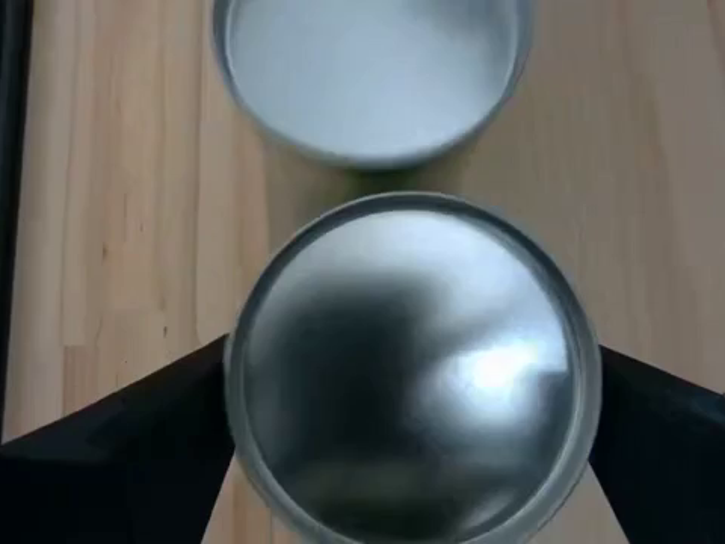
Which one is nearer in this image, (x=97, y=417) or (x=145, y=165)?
(x=97, y=417)

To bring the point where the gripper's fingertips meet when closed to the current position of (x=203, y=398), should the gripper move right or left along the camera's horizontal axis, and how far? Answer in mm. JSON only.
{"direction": "left", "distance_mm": 38}

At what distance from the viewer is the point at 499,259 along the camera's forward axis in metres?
0.091

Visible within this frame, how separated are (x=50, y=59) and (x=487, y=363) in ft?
1.382

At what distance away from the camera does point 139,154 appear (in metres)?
0.354

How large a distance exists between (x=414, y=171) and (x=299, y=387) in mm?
51

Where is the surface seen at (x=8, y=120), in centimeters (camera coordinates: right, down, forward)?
(-25.1, -10.8, 34.9)

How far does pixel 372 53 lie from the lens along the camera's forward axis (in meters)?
0.105

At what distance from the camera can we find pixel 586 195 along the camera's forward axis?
191 millimetres

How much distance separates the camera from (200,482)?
0.265 feet

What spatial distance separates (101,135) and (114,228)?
0.237 feet

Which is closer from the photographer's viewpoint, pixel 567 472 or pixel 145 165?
pixel 567 472

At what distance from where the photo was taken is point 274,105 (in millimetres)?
103

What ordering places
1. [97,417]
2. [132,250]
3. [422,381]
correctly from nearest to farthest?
[97,417] < [422,381] < [132,250]

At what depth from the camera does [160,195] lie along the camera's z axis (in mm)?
348

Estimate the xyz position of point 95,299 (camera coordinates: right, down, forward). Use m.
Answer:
(-0.182, 0.019, 0.335)

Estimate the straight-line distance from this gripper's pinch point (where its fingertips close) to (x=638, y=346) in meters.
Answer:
0.117

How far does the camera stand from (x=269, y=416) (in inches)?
3.39

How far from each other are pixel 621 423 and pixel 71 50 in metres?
0.436

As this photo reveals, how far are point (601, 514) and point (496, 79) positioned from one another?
0.156 metres

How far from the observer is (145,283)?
337 mm

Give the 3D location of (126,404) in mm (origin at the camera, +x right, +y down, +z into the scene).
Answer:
(-34, 19, 70)

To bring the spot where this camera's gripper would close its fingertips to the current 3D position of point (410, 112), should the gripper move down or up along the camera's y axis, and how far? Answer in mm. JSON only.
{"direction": "up", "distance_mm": 53}

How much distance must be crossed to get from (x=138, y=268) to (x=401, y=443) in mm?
303

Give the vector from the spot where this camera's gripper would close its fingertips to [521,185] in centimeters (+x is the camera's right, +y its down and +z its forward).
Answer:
(5.1, -5.4, 8.3)

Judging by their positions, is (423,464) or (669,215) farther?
(669,215)

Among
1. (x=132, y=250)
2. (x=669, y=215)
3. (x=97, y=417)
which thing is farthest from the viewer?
(x=132, y=250)
